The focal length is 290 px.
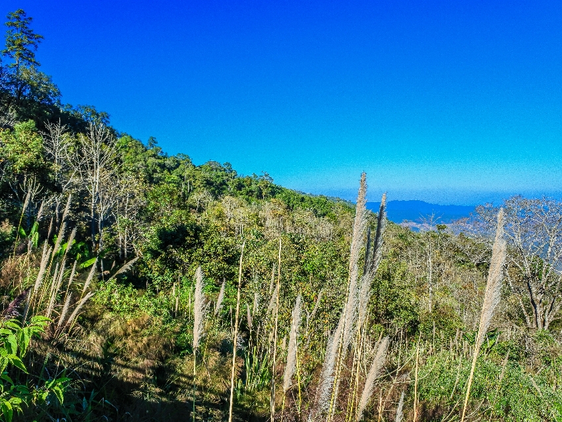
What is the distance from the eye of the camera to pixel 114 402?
418cm

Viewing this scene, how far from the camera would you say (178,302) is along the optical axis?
26.5ft

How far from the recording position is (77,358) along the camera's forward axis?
4168 millimetres

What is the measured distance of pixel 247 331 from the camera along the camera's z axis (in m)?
8.46

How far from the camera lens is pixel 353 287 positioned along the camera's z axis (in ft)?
6.04

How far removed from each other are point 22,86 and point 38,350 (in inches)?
1632

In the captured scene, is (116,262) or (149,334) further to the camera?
(116,262)

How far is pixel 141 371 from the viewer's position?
197 inches

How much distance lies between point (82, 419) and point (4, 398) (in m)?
2.29

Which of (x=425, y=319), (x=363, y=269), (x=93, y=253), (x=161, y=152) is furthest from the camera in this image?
(x=161, y=152)

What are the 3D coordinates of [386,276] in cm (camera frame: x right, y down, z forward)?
(459, 284, 1267)

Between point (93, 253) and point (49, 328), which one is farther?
point (93, 253)

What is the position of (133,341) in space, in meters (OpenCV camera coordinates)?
(-2.90, 2.56, 5.69)

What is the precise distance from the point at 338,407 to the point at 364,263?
2713 millimetres

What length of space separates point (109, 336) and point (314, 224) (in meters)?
28.8

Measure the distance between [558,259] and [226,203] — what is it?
24196 millimetres

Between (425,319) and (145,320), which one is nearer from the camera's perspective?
(145,320)

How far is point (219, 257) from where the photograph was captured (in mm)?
12688

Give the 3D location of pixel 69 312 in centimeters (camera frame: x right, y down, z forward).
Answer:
(-417, 199, 569)

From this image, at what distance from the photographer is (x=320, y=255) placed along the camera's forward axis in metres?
11.2

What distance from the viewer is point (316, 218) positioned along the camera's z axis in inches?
1412

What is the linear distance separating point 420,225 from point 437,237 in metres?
11.6

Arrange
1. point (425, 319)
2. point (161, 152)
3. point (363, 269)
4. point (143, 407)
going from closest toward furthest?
1. point (363, 269)
2. point (143, 407)
3. point (425, 319)
4. point (161, 152)
